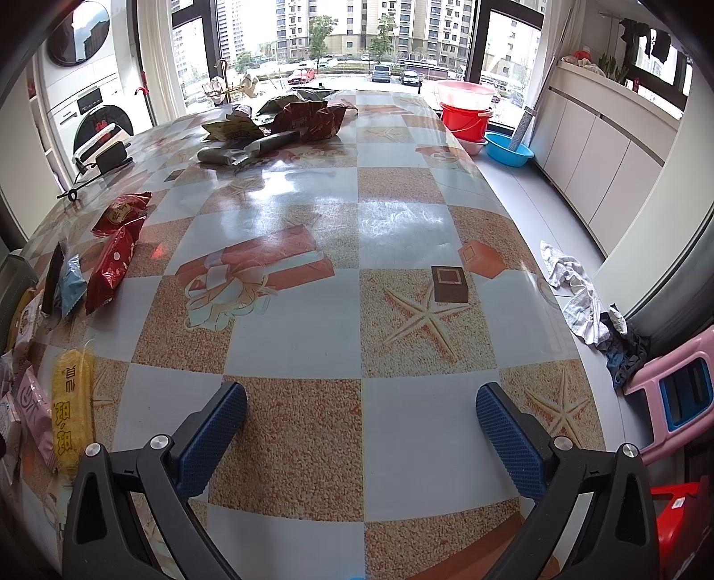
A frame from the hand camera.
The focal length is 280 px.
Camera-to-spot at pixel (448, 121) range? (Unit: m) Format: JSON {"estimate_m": 1.305}
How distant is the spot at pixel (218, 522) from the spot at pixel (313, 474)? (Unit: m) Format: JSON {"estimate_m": 0.050}
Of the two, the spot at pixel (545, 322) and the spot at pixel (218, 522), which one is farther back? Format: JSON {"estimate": "spot at pixel (545, 322)"}
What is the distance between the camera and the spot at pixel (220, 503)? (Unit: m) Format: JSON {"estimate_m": 0.081}
